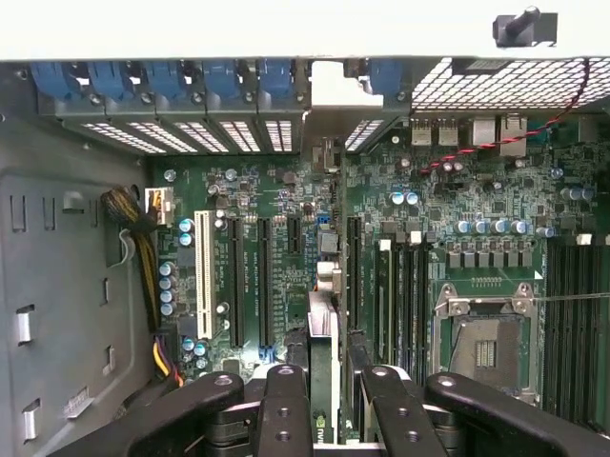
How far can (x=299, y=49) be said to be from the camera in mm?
108

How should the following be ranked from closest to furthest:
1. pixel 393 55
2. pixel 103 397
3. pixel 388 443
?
pixel 388 443 < pixel 393 55 < pixel 103 397

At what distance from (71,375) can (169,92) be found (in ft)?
0.443

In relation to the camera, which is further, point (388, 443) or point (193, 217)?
point (193, 217)

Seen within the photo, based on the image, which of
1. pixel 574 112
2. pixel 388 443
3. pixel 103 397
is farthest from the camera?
pixel 574 112

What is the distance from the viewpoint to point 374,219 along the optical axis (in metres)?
0.262

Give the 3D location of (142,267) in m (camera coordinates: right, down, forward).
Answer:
(-0.105, 0.022, 0.244)

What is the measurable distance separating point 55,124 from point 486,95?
8.19 inches

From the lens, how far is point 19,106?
14.1cm

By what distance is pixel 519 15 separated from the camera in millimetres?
106

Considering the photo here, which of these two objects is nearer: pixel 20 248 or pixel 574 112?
pixel 20 248

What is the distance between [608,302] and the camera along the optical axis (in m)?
0.269

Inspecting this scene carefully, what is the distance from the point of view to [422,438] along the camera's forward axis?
0.243ft

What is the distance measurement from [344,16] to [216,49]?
1.51 inches

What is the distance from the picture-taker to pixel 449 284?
0.866 ft

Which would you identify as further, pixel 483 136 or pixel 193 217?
pixel 193 217

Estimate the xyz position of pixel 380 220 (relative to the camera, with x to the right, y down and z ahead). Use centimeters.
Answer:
(5.3, -0.9, 26.2)

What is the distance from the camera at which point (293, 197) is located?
10.23 inches

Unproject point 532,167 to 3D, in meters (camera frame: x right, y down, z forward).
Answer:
(0.161, -0.047, 0.263)

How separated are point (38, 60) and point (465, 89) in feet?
0.576

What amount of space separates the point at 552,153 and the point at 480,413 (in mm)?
241

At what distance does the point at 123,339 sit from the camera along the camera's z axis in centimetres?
22.4

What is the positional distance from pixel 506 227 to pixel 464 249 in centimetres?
3.4
